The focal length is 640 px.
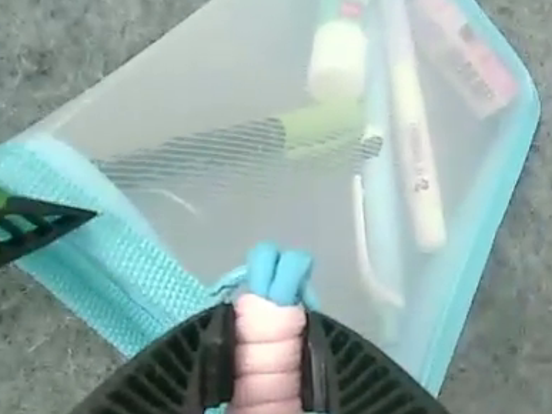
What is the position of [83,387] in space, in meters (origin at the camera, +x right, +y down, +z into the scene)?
(-0.077, 0.073, 0.263)

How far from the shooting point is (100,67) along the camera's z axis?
27.2 centimetres

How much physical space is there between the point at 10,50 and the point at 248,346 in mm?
194

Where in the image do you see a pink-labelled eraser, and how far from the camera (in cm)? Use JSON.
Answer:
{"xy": [465, 46], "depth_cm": 29.2}

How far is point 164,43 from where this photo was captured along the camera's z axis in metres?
0.27

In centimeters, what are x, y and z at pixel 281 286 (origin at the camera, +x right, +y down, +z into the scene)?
(0.1, 1.7, 13.9)

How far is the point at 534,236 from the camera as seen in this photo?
0.29 metres

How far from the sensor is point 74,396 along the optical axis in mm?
262

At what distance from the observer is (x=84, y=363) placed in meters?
0.26

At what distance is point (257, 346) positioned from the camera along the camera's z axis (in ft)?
0.43

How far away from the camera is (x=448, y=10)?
0.958 ft

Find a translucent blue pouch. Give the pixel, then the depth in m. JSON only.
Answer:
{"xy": [273, 126], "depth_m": 0.277}

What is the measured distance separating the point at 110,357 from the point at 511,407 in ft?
0.58

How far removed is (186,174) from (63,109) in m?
0.06

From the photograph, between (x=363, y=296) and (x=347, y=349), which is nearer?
(x=347, y=349)

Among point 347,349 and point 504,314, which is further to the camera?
point 504,314

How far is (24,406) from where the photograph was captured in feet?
0.85
